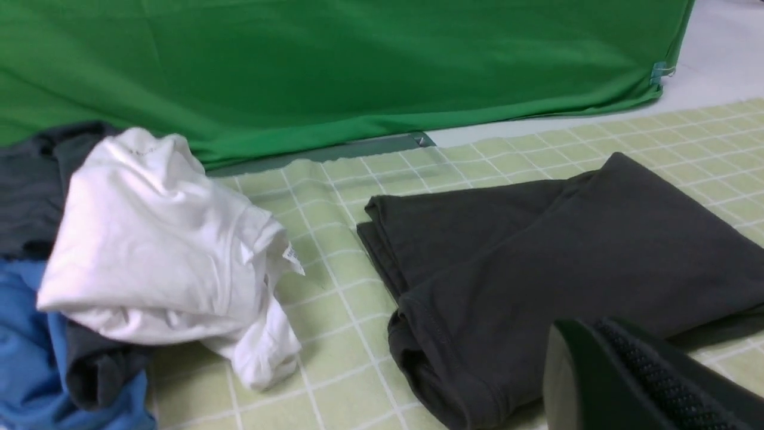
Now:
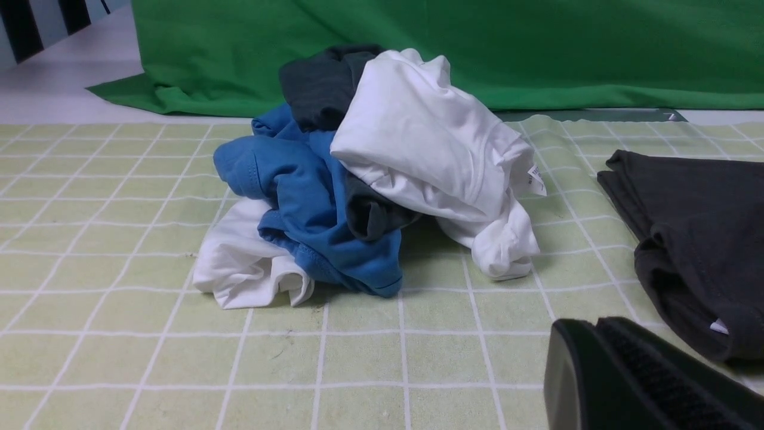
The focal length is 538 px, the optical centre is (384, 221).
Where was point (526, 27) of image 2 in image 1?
[272, 70]
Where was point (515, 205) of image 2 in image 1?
[272, 302]
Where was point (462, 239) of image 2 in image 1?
[221, 349]
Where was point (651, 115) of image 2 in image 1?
[404, 142]
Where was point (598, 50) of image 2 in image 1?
[347, 85]
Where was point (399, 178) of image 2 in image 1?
[132, 312]
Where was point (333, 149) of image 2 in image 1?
[40, 302]
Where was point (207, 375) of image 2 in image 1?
out of view
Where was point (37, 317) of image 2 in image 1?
out of view
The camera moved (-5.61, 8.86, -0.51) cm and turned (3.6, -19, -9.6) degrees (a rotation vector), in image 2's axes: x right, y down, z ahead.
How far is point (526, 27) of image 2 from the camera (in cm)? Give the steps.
Same point in image 1: (272, 70)
Lens distortion: small
Corrected for the turn = (272, 70) rotated by (-3.6, 19, 9.6) degrees = (475, 106)
Parallax in y = 106 - 27 = 79 px
Pixels from centre = 106 - 221 = -115 px
Depth = (focal length * move down - pixels from centre * move ahead) / parallax = (538 * 8.86 - (-115) * (-0.51)) / 79 = (4766.68 - 58.65) / 79 = 4708.03 / 79 = 59.6 cm
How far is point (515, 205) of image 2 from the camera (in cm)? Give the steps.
Same point in image 1: (272, 302)
Lens distortion: small
Corrected for the turn = (272, 302) rotated by (-3.6, 19, 9.6) degrees = (437, 331)
Parallax in y = 331 - 205 = 126 px
Pixels from centre = 331 - 221 = 110 px
Depth = (focal length * move down - pixels from centre * move ahead) / parallax = (538 * 8.86 - 110 * (-0.51)) / 126 = (4766.68 - (-56.1)) / 126 = 4822.78 / 126 = 38.3 cm
